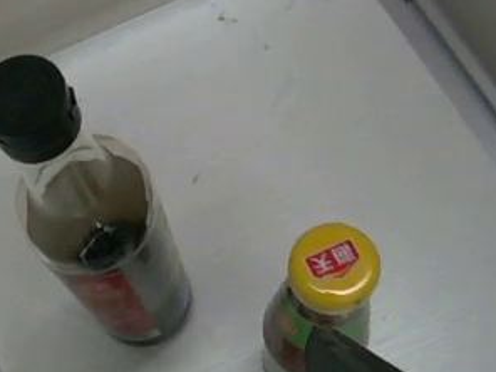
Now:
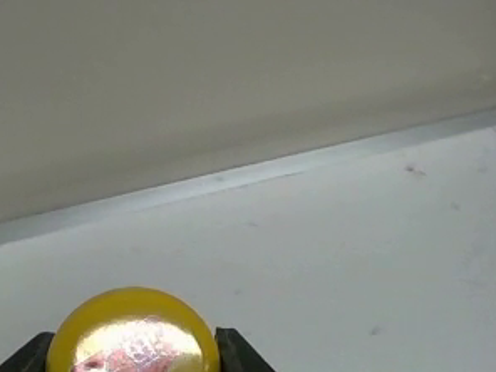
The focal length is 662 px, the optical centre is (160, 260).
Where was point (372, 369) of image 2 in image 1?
[195, 214]
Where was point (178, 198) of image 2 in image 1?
hidden
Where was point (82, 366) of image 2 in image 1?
moved
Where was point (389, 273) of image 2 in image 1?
[206, 123]
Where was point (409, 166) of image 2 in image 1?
[221, 15]
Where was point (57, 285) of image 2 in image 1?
out of view
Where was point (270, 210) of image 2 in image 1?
[92, 83]
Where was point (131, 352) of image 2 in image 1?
moved
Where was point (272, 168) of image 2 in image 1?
[92, 42]
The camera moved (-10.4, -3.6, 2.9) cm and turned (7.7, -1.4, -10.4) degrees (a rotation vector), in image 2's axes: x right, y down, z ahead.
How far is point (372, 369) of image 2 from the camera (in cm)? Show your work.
Same point in image 1: (195, 214)
Lens distortion: small
Without the rotation = (195, 214) rotated by (-7.7, 1.4, 10.4) degrees = (211, 311)
Parallax in x = 211 - 372 = -161 px
Pixels from centre = 211 - 160 = 51 px
Depth = (focal length * move right - pixels from centre * move ahead) / parallax = (662 * (-10.4) - 51 * 2.9) / (-161) = (-6884.8 - 147.9) / (-161) = -7032.7 / (-161) = 43.7 cm
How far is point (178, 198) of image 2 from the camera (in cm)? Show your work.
Same point in image 1: hidden, so can't triangulate
Depth by eye ~ 51.8 cm
